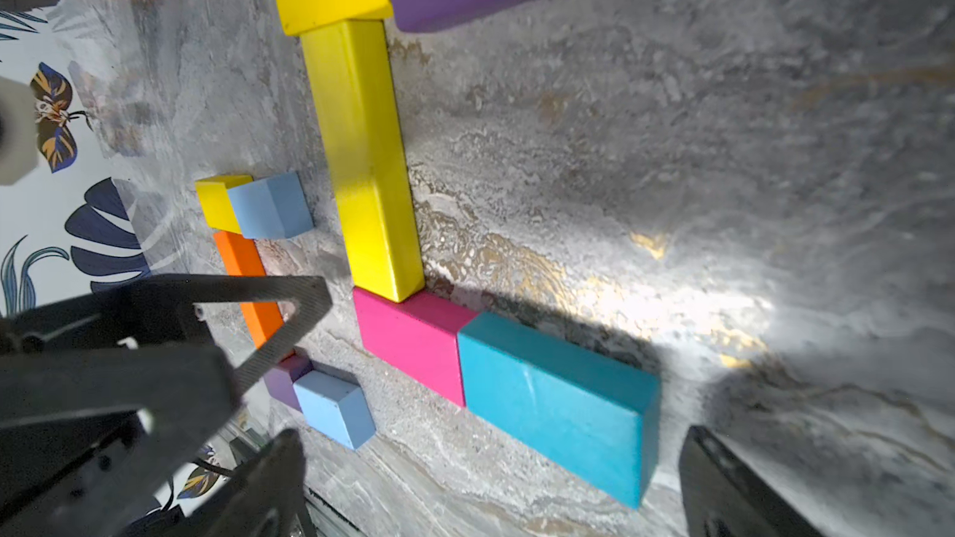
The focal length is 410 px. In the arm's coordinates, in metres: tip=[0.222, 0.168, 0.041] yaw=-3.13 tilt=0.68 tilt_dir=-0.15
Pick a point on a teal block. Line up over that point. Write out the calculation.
Teal block: at (553, 392)
Spot straight below the gripper: (552, 392)
Error right in the image ~ 0.000 m
Error up in the image ~ 0.000 m
Image right, in the arm's axes = (cos(yaw), sin(yaw)) = (cos(-3.13), sin(-3.13)) = (-1.000, -0.012)
Image up, in the arm's axes = (-sin(yaw), cos(yaw)) = (0.012, -1.000)
Move = error right * image right + error up * image up = 0.000 * (-1.000, -0.012) + 0.000 * (0.012, -1.000) = (0.000, 0.000) m
Target = tip + move = (0.222, 0.168) + (0.000, 0.000) = (0.222, 0.168) m
Length of the move = sqrt(0.000**2 + 0.000**2) = 0.000 m
Lined up to begin with (within 0.02 m)? 0.000 < 0.02, so yes
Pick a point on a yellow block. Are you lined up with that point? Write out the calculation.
Yellow block: at (348, 67)
Spot straight below the gripper: (552, 392)
Error right in the image ~ -0.078 m
Error up in the image ~ 0.076 m
Image right, in the arm's axes = (cos(yaw), sin(yaw)) = (cos(-3.13), sin(-3.13)) = (-1.000, -0.012)
Image up, in the arm's axes = (-sin(yaw), cos(yaw)) = (0.012, -1.000)
Move = error right * image right + error up * image up = -0.078 * (-1.000, -0.012) + 0.076 * (0.012, -1.000) = (0.079, -0.075) m
Target = tip + move = (0.222, 0.168) + (0.079, -0.075) = (0.301, 0.093) m
Length of the move = sqrt(0.079**2 + (-0.075)**2) = 0.109 m
Lined up (within 0.02 m)? 0.109 >= 0.02, so no
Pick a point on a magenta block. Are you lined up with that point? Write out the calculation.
Magenta block: at (410, 331)
Spot straight below the gripper: (552, 392)
Error right in the image ~ -0.060 m
Error up in the image ~ -0.008 m (as if seen from straight overhead; perspective puts the point's pixel above the landing spot)
Image right, in the arm's axes = (cos(yaw), sin(yaw)) = (cos(-3.13), sin(-3.13)) = (-1.000, -0.012)
Image up, in the arm's axes = (-sin(yaw), cos(yaw)) = (0.012, -1.000)
Move = error right * image right + error up * image up = -0.060 * (-1.000, -0.012) + (-0.008) * (0.012, -1.000) = (0.060, 0.009) m
Target = tip + move = (0.222, 0.168) + (0.060, 0.009) = (0.282, 0.177) m
Length of the move = sqrt(0.060**2 + 0.009**2) = 0.061 m
Lined up (within 0.02 m)? 0.061 >= 0.02, so no
